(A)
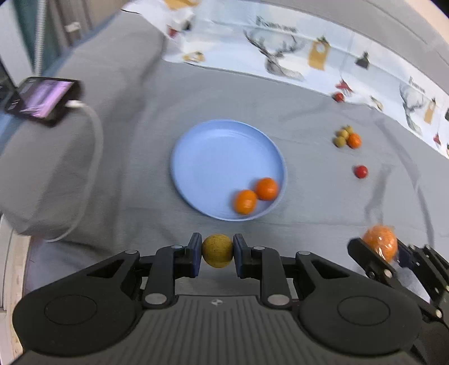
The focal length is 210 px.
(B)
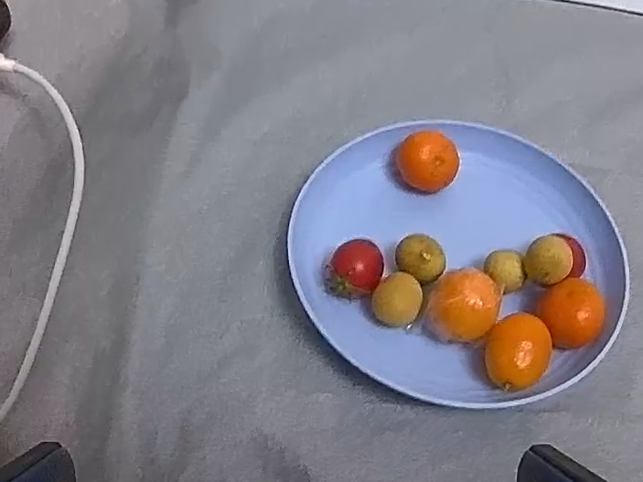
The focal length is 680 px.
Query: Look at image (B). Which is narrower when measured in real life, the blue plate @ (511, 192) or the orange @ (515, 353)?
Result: the orange
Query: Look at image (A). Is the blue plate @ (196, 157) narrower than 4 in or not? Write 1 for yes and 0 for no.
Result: 0
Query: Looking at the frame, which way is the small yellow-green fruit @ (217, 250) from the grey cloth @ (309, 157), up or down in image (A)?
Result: down
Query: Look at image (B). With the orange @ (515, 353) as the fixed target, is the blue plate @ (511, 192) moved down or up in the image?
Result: down
